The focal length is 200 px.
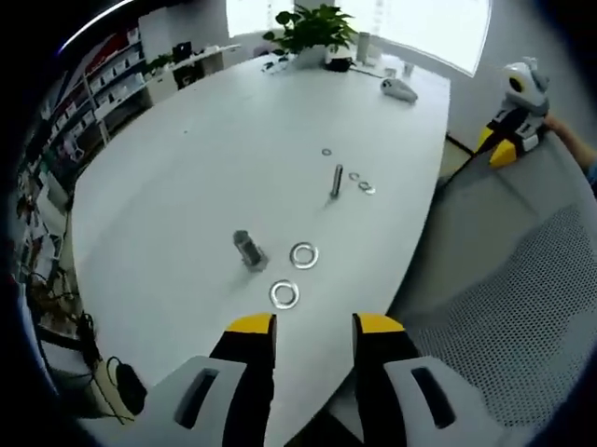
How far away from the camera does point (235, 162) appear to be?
345 mm

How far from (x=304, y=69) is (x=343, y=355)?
1006 millimetres

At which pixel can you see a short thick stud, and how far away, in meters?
(247, 250), 0.202 meters

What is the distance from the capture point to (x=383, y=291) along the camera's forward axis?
0.228 metres

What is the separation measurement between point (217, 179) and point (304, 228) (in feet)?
0.621

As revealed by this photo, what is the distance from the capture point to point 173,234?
265 millimetres

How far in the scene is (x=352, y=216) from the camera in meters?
0.284

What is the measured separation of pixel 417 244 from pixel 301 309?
0.198 m

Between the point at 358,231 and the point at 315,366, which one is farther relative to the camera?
the point at 358,231

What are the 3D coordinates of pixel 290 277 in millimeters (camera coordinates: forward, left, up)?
(238, 24, -63)

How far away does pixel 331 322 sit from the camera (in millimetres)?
211

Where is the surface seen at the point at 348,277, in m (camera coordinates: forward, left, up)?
(0.238, -0.048, -0.064)

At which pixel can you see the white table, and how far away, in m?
[187,168], 0.343 m

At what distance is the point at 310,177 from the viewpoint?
32.3 cm

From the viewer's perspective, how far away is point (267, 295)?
0.743 ft

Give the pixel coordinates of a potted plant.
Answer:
[312,23]

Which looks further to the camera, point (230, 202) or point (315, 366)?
point (230, 202)

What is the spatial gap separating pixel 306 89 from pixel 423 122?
386 millimetres

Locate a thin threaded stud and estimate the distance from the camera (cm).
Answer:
(337, 181), 26.9 cm

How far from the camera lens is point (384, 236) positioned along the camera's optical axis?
0.879ft

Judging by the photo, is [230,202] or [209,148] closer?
[230,202]
